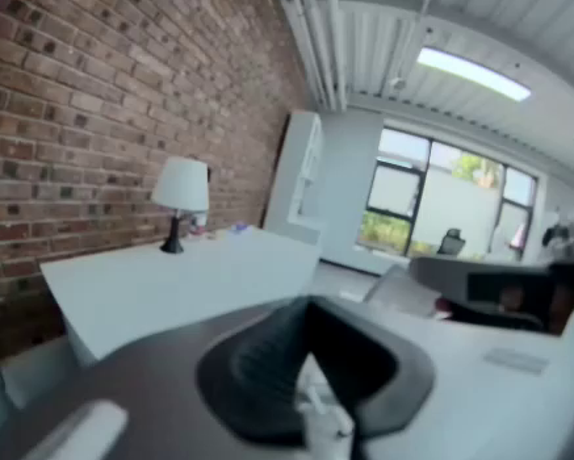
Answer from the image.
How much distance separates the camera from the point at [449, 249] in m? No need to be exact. 2.4
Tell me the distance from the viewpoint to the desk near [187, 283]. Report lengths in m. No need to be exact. 0.6
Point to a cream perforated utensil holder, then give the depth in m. Can't see any cream perforated utensil holder.
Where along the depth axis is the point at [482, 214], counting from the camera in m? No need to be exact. 2.8
